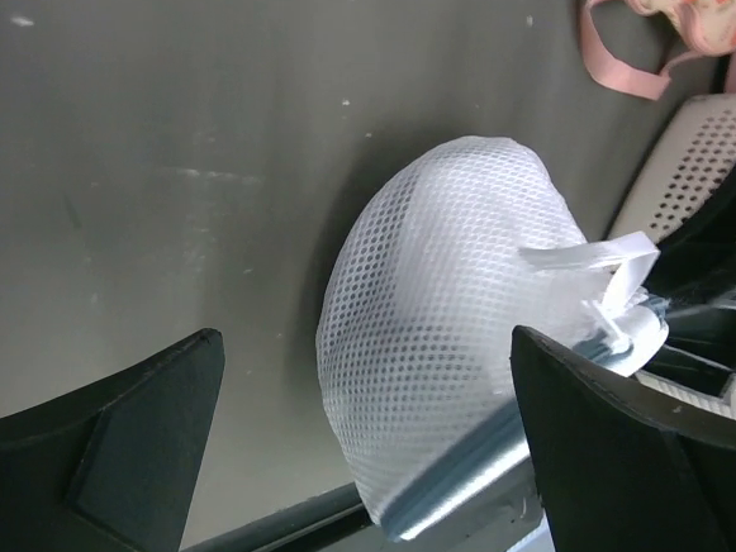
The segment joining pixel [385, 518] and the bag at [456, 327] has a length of 0.08 metres.
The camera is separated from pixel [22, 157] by 0.16 metres.
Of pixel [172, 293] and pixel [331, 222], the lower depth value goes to pixel [172, 293].
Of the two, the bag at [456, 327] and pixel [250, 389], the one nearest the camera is the bag at [456, 327].
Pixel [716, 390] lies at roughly 0.26 metres from the camera.
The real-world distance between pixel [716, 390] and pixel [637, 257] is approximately 0.13 metres.
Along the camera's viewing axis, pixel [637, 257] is 0.18 metres out.
